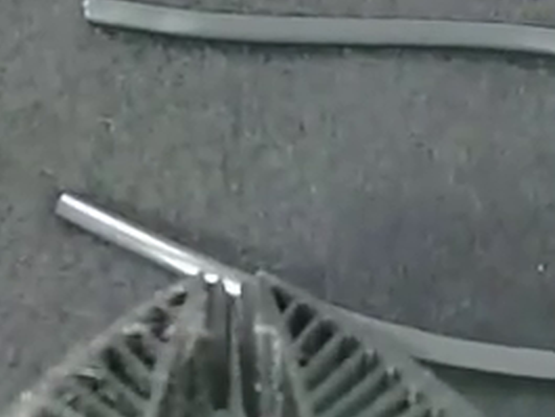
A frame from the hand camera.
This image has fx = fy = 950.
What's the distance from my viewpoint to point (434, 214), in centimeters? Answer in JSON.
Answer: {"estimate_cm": 16.7}
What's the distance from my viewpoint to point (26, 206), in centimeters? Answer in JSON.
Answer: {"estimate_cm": 16.7}
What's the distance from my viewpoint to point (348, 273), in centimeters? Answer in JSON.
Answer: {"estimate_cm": 16.5}
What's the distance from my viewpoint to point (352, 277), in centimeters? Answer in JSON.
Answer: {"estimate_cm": 16.5}
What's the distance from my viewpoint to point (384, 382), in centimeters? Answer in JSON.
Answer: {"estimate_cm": 10.9}
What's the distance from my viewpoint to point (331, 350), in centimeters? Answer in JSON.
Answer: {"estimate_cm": 11.4}
